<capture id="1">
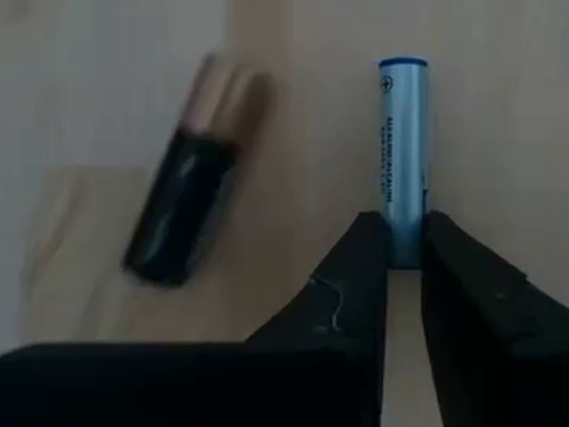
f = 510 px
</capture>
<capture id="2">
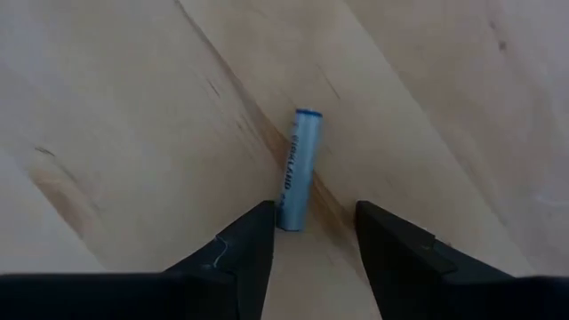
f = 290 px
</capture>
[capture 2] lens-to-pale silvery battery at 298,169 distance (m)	0.100
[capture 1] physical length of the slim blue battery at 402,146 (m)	0.041
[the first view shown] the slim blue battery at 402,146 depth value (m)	0.099
